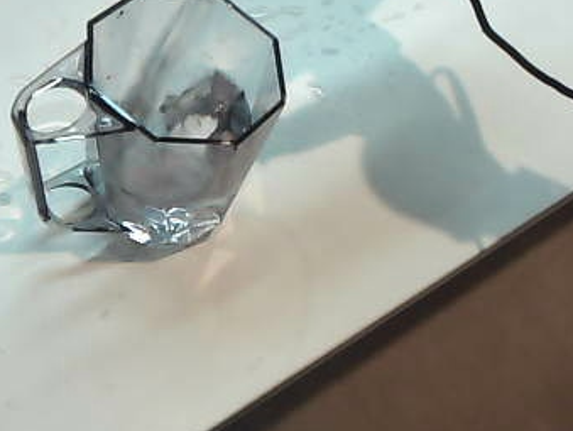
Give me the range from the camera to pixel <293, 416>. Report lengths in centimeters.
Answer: 97.1
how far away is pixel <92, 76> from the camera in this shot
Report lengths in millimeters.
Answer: 301
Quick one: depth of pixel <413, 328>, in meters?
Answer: 1.078
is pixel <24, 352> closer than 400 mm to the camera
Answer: Yes.
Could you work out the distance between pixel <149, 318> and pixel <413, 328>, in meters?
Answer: 0.767
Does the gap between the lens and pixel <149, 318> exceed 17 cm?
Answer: Yes.
